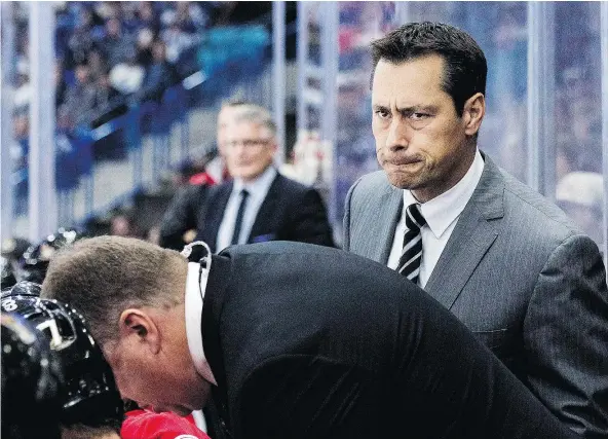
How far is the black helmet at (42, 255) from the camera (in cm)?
364.4
